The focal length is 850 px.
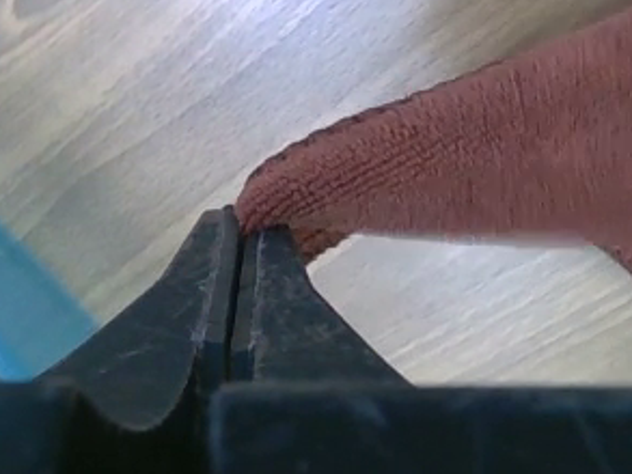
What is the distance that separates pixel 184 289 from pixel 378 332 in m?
0.193

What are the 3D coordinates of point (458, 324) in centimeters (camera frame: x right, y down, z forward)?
(4.7, 2.8, 28.7)

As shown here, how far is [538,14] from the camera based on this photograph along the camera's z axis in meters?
0.238

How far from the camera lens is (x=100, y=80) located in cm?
27.6

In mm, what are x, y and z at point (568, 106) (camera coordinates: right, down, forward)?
(55, -29, 185)

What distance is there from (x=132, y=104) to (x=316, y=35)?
0.068m

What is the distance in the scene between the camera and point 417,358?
29.6cm

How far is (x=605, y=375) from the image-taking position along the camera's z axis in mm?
284

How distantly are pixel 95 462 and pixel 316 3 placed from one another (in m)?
0.220

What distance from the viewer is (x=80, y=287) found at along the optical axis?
31.5 centimetres

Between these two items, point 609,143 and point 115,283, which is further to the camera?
point 115,283

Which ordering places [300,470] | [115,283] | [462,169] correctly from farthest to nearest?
[115,283] > [462,169] > [300,470]

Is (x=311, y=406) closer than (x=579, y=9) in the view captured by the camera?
Yes

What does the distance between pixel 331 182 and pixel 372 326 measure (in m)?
0.150

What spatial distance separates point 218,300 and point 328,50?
166mm

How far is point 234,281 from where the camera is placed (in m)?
0.113

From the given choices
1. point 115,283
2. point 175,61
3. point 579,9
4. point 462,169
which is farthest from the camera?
point 115,283

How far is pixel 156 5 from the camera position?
26.0 cm

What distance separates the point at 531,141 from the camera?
0.187 m

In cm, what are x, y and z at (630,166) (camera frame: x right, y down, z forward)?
(7.0, -1.6, 19.1)

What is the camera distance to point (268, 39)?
258mm

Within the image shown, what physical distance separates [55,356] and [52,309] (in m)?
0.023

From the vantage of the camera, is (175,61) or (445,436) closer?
(445,436)
